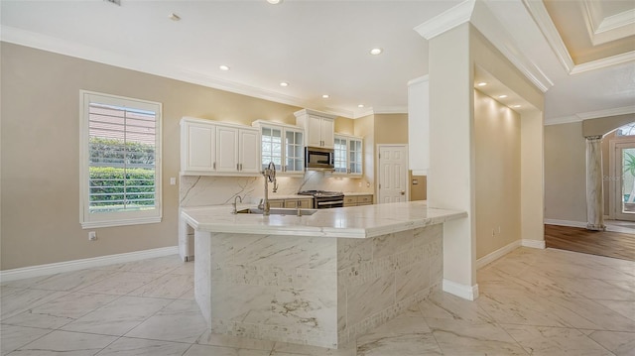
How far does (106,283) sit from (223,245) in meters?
2.14

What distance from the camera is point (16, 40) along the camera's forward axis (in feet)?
10.3

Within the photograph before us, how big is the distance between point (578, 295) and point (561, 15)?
9.93ft

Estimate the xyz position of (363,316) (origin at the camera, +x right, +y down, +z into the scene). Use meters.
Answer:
(0.36, 1.08, 2.03)

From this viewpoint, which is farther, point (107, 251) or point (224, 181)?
point (224, 181)

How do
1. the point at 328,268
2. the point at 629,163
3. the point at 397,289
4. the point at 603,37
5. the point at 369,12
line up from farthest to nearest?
the point at 629,163, the point at 603,37, the point at 369,12, the point at 397,289, the point at 328,268

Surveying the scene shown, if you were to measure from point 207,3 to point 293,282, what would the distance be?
2.78m

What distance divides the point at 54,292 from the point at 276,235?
2775 millimetres

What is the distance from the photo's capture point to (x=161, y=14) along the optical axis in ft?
9.25

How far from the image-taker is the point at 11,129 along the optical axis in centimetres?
311

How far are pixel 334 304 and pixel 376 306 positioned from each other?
47cm

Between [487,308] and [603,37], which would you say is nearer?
[487,308]

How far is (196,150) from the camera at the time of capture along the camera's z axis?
4.09m

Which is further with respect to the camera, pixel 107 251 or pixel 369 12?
pixel 107 251

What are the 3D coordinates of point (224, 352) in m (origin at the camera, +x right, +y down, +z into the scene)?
(-0.63, 1.19, 1.78)

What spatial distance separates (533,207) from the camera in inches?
178

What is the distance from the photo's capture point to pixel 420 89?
3.14 meters

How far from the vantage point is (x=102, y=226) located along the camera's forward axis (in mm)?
3627

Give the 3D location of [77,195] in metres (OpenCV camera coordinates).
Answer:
(-3.19, 0.24, 3.48)

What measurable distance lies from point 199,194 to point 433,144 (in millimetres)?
3649

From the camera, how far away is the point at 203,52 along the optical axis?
361cm

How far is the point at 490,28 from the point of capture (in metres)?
2.81

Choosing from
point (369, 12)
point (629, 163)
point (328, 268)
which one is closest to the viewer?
point (328, 268)
